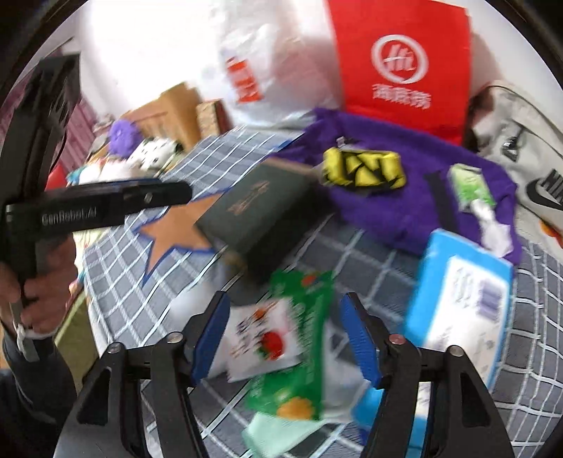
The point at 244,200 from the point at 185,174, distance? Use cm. 26.3 cm
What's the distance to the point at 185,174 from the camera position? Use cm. Roughly 38.9 cm.
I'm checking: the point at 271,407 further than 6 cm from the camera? Yes
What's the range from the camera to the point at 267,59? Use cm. Around 26.4 cm.
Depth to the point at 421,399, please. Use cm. Around 8.2 cm.
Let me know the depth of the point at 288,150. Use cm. 29.6 cm, roughly.
